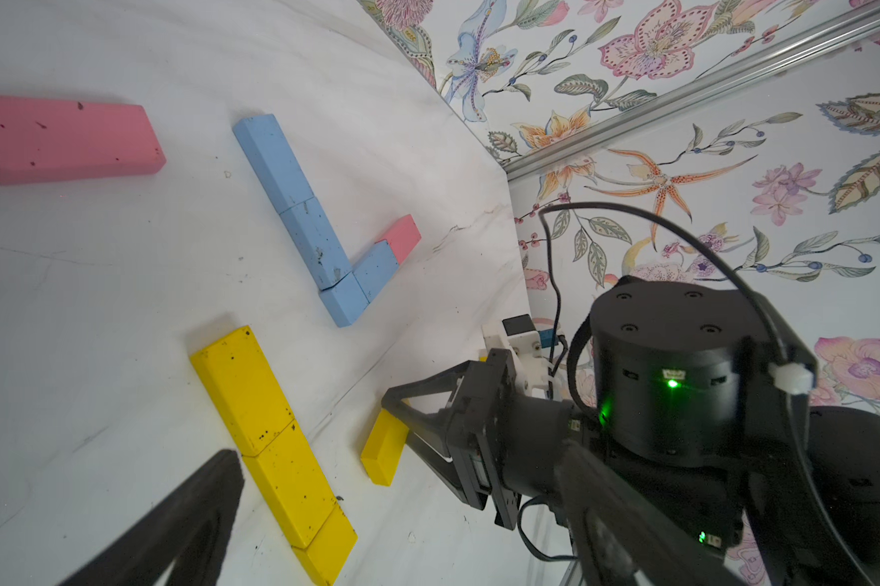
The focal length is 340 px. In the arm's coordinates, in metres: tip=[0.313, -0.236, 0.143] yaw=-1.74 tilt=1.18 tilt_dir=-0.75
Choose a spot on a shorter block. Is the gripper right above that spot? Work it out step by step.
Shorter block: pixel (259, 133)
Spot straight below the gripper: (193, 457)
Offset right in the image ≈ -0.009 m (measured in the arm's xy plane; from this camera angle, the point appears right of the landing spot)
Offset up in the image ≈ 0.184 m
Image right, in the arm's axes = (cos(yaw), sin(yaw)) = (cos(-1.74), sin(-1.74)) = (-0.168, -0.986)
Image up, in the arm's axes = (-sin(yaw), cos(yaw)) = (0.986, -0.168)
Move = offset right * image right + offset up * image up = -0.009 * (-0.168, -0.986) + 0.184 * (0.986, -0.168) = (0.183, -0.022) m
Target = tip + move = (0.313, -0.236) + (0.183, -0.022) = (0.496, -0.258) m
Length of the move = sqrt(0.183^2 + (-0.022)^2) = 0.184 m
Lined up (within 0.02 m)? 0.184 >= 0.02, so no
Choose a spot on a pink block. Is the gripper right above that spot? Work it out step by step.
Pink block: pixel (53, 140)
Spot straight below the gripper: (193, 457)
Offset right in the image ≈ -0.090 m
Offset up in the image ≈ 0.116 m
Image right, in the arm's axes = (cos(yaw), sin(yaw)) = (cos(-1.74), sin(-1.74)) = (-0.168, -0.986)
Image up, in the arm's axes = (-sin(yaw), cos(yaw)) = (0.986, -0.168)
Move = offset right * image right + offset up * image up = -0.090 * (-0.168, -0.986) + 0.116 * (0.986, -0.168) = (0.129, 0.069) m
Target = tip + move = (0.313, -0.236) + (0.129, 0.069) = (0.442, -0.167) m
Length of the move = sqrt(0.129^2 + 0.069^2) = 0.146 m
Lined up (within 0.02 m)? 0.146 >= 0.02, so no
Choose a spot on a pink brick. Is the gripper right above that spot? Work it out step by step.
Pink brick: pixel (403, 235)
Spot straight below the gripper: (193, 457)
Offset right in the image ≈ 0.148 m
Offset up in the image ≈ 0.184 m
Image right, in the arm's axes = (cos(yaw), sin(yaw)) = (cos(-1.74), sin(-1.74)) = (-0.168, -0.986)
Image up, in the arm's axes = (-sin(yaw), cos(yaw)) = (0.986, -0.168)
Move = offset right * image right + offset up * image up = 0.148 * (-0.168, -0.986) + 0.184 * (0.986, -0.168) = (0.157, -0.177) m
Target = tip + move = (0.313, -0.236) + (0.157, -0.177) = (0.470, -0.413) m
Length of the move = sqrt(0.157^2 + (-0.177)^2) = 0.237 m
Lined up (within 0.02 m)? 0.237 >= 0.02, so no
